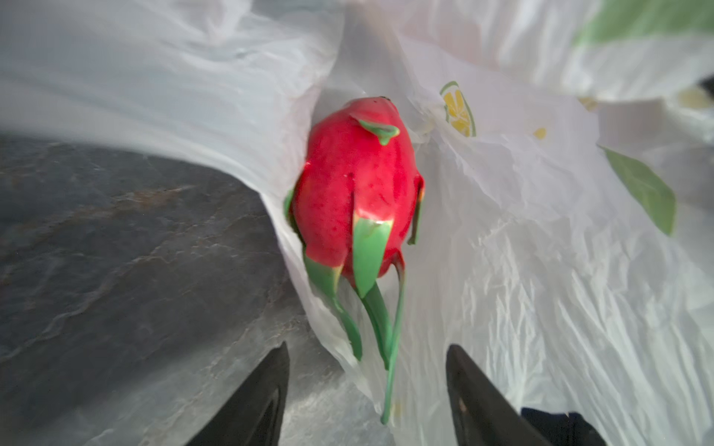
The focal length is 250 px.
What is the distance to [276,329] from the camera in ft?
0.571

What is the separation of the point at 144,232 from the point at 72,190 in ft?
0.114

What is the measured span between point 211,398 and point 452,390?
13.7cm

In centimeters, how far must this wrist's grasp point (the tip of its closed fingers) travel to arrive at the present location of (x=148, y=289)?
12.4

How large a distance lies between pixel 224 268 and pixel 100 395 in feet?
0.240

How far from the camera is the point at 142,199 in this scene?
14.3 centimetres

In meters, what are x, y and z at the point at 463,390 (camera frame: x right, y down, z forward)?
(0.032, 0.050, 0.079)

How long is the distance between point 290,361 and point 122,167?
15.1 cm

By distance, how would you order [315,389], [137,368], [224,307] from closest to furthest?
1. [137,368]
2. [224,307]
3. [315,389]

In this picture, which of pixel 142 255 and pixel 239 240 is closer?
pixel 142 255

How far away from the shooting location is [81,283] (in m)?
0.122

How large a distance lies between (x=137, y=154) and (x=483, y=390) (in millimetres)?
198

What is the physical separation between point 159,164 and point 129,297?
72 millimetres

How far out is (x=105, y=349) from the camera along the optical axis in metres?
0.122

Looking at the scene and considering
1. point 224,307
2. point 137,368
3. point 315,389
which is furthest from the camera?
point 315,389

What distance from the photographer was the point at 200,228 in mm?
158

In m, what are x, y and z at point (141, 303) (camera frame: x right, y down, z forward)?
(-0.118, 0.042, 0.134)

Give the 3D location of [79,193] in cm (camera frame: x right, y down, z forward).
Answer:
(-14.4, -1.2, 12.8)

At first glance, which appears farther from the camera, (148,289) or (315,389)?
(315,389)

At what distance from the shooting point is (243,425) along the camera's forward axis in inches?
2.49

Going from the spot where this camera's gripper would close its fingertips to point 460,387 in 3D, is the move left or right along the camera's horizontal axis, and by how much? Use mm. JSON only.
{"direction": "right", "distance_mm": 33}

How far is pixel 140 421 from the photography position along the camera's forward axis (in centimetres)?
12.5

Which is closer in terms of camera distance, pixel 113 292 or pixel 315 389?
pixel 113 292

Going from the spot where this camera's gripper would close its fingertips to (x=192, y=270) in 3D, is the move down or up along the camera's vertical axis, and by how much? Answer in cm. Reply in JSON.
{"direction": "up", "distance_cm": 2.2}

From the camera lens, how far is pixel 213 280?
6.17 inches

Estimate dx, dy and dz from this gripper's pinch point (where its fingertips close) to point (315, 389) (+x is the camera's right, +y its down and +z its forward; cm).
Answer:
(-3.3, 6.4, 8.8)

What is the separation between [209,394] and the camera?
0.144 metres
